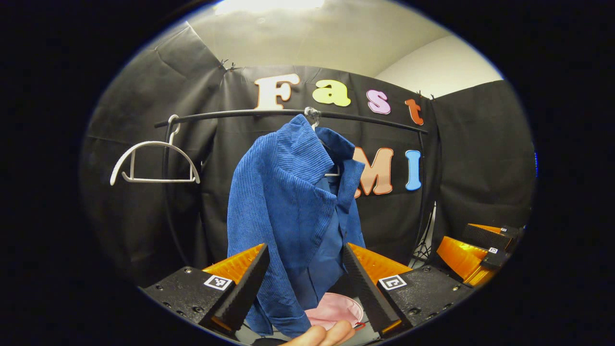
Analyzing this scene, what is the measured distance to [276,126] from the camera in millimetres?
719

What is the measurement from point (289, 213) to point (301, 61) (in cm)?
213.1

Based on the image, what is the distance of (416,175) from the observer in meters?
0.814

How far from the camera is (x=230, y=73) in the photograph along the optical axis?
0.683 metres

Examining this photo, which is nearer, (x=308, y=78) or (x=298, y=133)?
(x=298, y=133)

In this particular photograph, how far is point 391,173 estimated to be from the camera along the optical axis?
0.789 metres

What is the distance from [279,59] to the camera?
138.9 centimetres

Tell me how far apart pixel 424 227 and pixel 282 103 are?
1357mm

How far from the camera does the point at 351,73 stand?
2.652 ft

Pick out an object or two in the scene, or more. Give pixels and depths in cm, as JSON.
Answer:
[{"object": "blue corduroy shirt", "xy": [293, 211], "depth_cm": 23.0}]

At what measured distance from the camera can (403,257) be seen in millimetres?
821

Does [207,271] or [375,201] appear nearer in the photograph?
[207,271]

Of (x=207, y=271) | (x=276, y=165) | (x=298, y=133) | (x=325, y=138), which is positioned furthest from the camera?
(x=325, y=138)

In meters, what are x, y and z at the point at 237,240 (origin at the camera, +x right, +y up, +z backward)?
(-0.085, -0.091, -0.158)

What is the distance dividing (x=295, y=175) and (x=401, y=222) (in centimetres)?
92.2

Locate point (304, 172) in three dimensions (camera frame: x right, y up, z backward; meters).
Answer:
(-0.004, 0.004, -0.220)

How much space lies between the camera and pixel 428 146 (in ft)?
2.817

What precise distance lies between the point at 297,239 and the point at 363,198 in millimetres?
616
